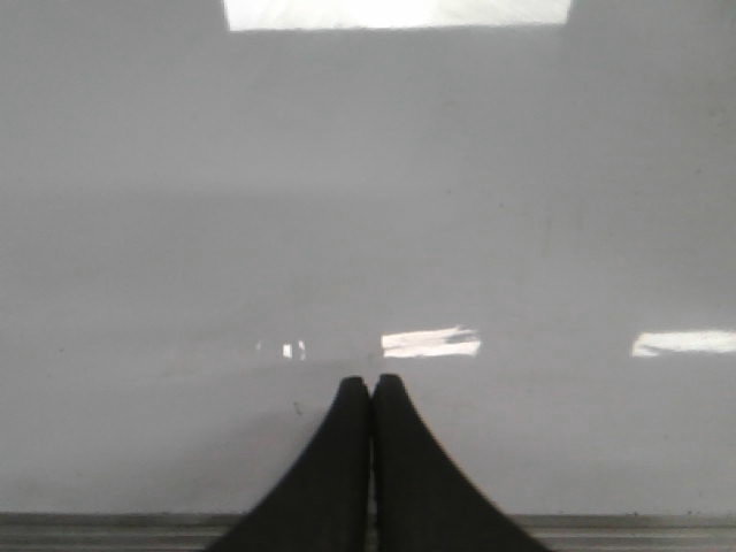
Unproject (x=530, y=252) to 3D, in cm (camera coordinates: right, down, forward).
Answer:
(4.1, -0.3, 14.7)

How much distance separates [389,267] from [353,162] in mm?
29

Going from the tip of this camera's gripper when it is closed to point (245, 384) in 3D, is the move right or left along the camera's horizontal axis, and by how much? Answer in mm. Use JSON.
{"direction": "left", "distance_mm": 33}

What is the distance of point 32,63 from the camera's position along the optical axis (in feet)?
0.471

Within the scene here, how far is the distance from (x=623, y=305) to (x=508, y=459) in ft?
0.163

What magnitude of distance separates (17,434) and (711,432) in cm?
17.4

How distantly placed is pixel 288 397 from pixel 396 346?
0.099 ft

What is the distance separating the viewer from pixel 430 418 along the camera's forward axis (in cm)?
14.4

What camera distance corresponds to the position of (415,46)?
0.485 feet

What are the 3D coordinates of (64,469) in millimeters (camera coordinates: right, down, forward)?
(-75, 50, 139)

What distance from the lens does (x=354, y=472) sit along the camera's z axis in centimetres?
7.9

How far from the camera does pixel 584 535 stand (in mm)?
142

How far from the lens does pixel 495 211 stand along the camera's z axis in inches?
5.78

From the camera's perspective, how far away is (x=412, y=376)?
0.144 m

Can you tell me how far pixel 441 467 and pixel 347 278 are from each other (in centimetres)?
7.1

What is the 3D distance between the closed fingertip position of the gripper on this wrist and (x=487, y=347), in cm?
4.1

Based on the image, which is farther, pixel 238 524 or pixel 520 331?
pixel 520 331

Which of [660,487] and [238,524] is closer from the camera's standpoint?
[238,524]

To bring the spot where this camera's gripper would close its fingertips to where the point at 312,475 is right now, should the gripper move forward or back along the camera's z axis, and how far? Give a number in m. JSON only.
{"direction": "back", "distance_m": 0.039}

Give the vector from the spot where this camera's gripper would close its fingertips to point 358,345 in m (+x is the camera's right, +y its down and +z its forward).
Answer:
(-0.004, -0.011, 0.026)

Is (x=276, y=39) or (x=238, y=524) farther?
(x=276, y=39)

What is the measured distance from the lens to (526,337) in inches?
5.73

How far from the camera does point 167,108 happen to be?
0.473 feet

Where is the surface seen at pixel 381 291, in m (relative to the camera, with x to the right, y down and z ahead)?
(0.002, 0.007, 0.144)

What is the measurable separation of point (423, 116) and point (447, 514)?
0.344 feet
